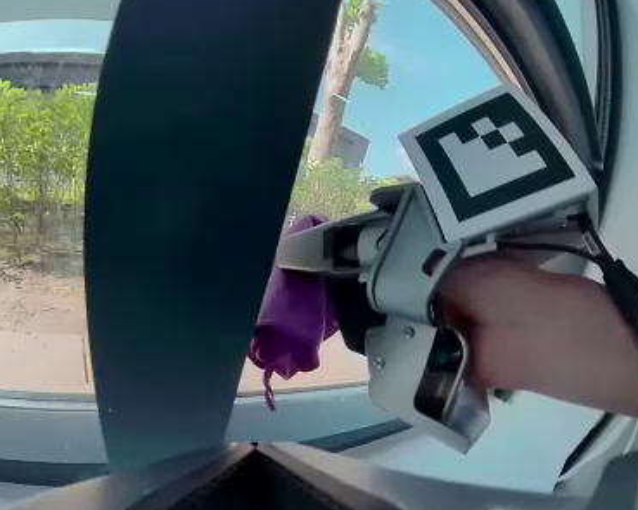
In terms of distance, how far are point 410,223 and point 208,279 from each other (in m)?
0.09

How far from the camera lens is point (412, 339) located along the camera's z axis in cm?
12.3

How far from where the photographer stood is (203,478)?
0.183ft

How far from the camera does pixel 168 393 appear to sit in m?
0.09

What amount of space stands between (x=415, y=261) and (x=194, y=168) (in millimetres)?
92

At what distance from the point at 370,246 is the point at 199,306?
0.09 m

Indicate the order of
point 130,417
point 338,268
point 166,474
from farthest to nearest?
point 338,268
point 130,417
point 166,474

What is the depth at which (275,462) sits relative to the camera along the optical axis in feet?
0.24

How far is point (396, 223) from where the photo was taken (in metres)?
0.12

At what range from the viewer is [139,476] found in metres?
0.05

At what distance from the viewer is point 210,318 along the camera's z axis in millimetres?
91

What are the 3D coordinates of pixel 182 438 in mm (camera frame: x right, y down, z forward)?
(-71, 100, 106)

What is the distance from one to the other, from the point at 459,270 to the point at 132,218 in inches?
5.16

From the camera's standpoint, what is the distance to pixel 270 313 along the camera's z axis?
0.606ft

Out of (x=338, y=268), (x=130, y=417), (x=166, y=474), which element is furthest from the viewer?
(x=338, y=268)

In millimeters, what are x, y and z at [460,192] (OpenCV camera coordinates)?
(58, -26, 107)

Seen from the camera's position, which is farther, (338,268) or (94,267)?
(338,268)

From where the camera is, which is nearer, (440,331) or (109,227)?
(109,227)

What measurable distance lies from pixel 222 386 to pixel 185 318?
4.1 cm

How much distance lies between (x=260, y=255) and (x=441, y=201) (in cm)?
7.7

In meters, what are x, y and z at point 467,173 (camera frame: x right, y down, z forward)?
(0.061, -0.034, 0.107)

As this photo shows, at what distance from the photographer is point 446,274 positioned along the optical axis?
0.10m

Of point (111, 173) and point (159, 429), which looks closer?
point (111, 173)
